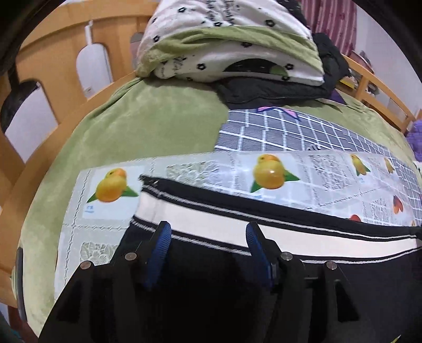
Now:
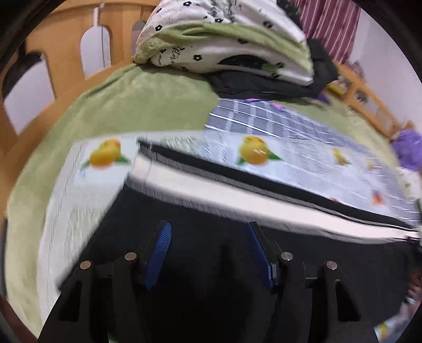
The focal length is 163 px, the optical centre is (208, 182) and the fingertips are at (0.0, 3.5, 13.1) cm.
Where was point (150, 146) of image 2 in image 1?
[155, 182]
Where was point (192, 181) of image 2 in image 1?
[202, 215]
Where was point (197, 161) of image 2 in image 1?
[207, 193]
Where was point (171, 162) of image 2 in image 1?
[178, 197]
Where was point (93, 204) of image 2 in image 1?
[102, 238]
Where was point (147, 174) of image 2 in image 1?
[154, 212]
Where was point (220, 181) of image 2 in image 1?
[232, 216]
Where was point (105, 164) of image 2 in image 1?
[112, 196]
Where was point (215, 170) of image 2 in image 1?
[226, 203]
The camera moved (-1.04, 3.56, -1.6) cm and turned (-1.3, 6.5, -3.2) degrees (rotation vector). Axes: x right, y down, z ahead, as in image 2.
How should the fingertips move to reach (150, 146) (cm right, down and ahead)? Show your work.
In image 1: (155, 182)
Lens distortion: too large to triangulate
Depth by eye ~ 22.4 cm
Right of the camera ~ -8.4 cm
Down from the camera ~ -5.3 cm
Offset = (right, down, depth) - fingertips = (-8.4, -5.3, 22.4) - (0.0, 3.5, 13.1) = (-8.4, -8.8, 9.3) cm
Between the fingers? no
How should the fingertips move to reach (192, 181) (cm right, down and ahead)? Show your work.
In image 1: (202, 215)
Lens distortion: small
Without the rotation = (202, 215) rotated by (1.3, -6.5, 3.2) degrees = (182, 211)
Shift in y = 211 - 181 = 30 px
Pixels from centre = 211 - 182 = 29 px
Depth = (focal length * move down - pixels from centre * move ahead) / shift = (163 * 3.56 - 29 * (-1.6)) / 30 = (580.28 - (-46.4)) / 30 = 626.68 / 30 = 20.9 cm
Right of the camera = (x - centre x) * depth / focal length = (192 - 208) * 20.9 / 163 = -2.1 cm
Down from the camera = (y - centre y) * depth / focal length = (181 - 182) * 20.9 / 163 = -0.1 cm
Offset = (right, down, depth) - fingertips = (-2.1, -0.1, 20.9) - (0.0, 3.5, 13.1) = (-2.1, -3.6, 7.8) cm
Between the fingers? no
